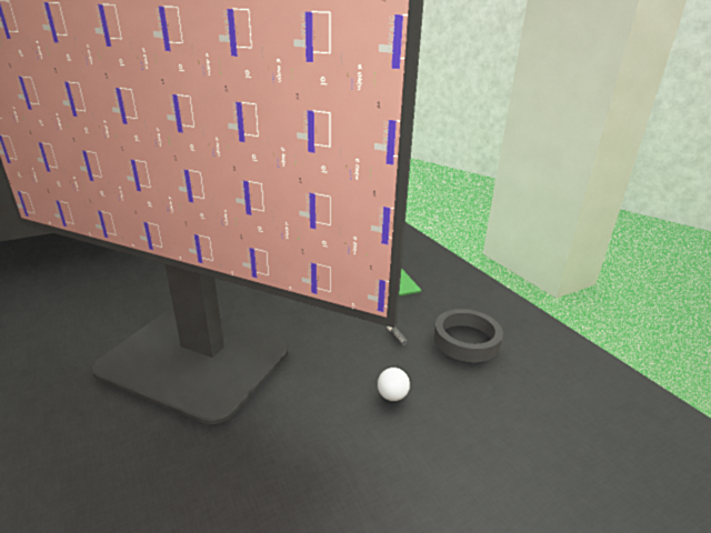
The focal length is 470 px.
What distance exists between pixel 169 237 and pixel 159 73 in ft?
0.599

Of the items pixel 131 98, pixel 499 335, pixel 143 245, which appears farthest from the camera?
pixel 499 335

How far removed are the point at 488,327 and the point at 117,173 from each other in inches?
21.29

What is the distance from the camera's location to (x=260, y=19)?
38.9cm

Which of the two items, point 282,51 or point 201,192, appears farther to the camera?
point 201,192

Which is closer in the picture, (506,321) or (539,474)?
(539,474)

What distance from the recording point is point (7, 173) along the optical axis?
24.76 inches

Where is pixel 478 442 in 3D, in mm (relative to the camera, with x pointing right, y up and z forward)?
(140, -201, 537)

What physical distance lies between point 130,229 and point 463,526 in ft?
1.626

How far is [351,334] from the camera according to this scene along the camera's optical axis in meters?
0.706

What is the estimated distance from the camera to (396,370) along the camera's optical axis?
581 mm

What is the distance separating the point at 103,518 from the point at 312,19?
1.598 feet

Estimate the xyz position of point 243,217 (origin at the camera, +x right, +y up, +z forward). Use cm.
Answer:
(-11.7, 5.2, 49.1)

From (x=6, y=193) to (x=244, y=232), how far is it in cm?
70.7

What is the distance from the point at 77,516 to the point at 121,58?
0.447 m

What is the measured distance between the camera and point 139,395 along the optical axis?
0.582m

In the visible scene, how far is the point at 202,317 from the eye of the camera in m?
0.608

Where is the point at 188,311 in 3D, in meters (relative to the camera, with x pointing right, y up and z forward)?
(-0.219, -0.059, 0.615)

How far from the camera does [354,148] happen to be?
0.405 meters

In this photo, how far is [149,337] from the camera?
2.209 ft

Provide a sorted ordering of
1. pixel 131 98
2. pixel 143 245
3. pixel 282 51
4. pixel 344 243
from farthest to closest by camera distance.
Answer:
1. pixel 143 245
2. pixel 131 98
3. pixel 344 243
4. pixel 282 51

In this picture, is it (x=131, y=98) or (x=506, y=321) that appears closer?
(x=131, y=98)

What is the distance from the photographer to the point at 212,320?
619 mm
